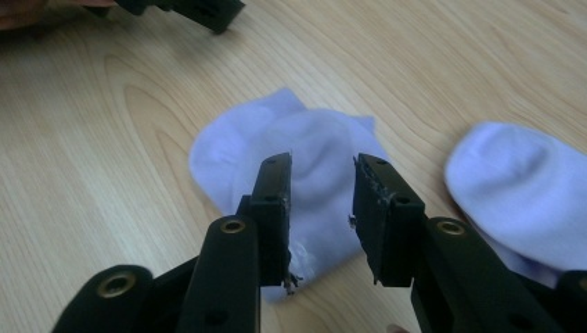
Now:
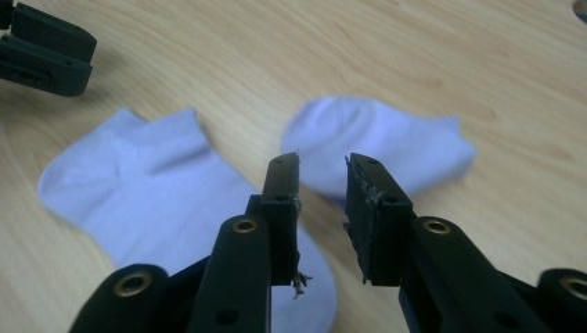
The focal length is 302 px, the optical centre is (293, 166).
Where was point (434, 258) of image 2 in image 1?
on the gripper
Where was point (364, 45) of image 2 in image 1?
[526, 60]
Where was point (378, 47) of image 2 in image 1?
[543, 66]
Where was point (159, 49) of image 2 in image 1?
[290, 26]
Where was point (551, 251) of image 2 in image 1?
out of view
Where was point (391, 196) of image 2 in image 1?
on the gripper
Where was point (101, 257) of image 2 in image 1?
hidden
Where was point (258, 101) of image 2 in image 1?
[404, 111]
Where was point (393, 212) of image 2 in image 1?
on the gripper
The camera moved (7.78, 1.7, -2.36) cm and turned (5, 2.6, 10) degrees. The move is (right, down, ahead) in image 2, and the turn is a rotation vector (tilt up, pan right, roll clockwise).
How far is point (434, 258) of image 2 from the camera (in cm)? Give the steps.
Same point in image 1: it moves with the camera, so can't triangulate
Depth ≈ 6.1 cm
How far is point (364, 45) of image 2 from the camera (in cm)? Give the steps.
Same point in image 1: (526, 60)
Lens distortion: small
Corrected for the turn = (526, 60) rotated by (-5, -2.6, -10) degrees = (480, 57)
Parallax in x = 480 - 364 = 116 px
Pixels from centre = 480 - 293 = 187 px
Depth = (focal length × move right - pixels from centre × move ahead) / parallax = (302 × 7.78 - 187 × (-2.36)) / 116 = (2349.56 - (-441.32)) / 116 = 2790.88 / 116 = 24.1 cm
